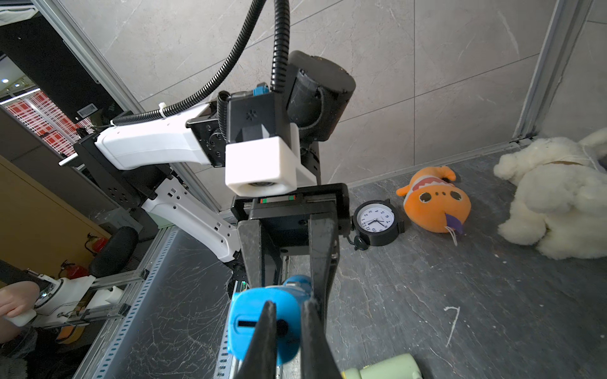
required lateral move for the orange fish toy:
Right
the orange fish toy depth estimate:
0.427 meters
